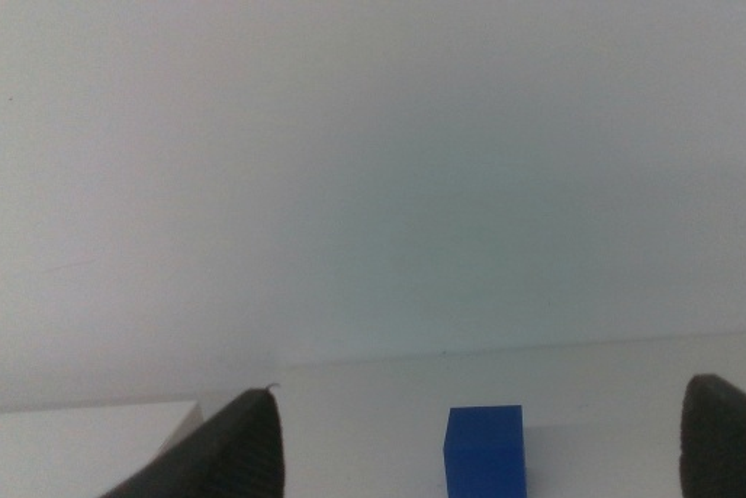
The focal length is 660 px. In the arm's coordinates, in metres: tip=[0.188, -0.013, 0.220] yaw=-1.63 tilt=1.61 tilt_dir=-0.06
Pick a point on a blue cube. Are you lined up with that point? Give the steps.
Blue cube: pixel (485, 459)
Spot straight below the gripper: below the picture
Offset right in the picture: about 0.004 m
Offset up in the picture: about 0.248 m
Picture right, in the arm's axes = (cos(yaw), sin(yaw)) = (cos(-1.63), sin(-1.63)) = (-0.059, -0.998)
Picture up, in the arm's axes = (-sin(yaw), cos(yaw)) = (0.998, -0.059)
Move = offset right * picture right + offset up * picture up = 0.004 * (-0.059, -0.998) + 0.248 * (0.998, -0.059) = (0.247, -0.019) m
New position = tip + move = (0.188, -0.013) + (0.247, -0.019) = (0.435, -0.032) m
Distance to move = sqrt(0.247^2 + (-0.019)^2) = 0.248 m
Lined up (within 0.02 m)? 0.248 >= 0.02, so no
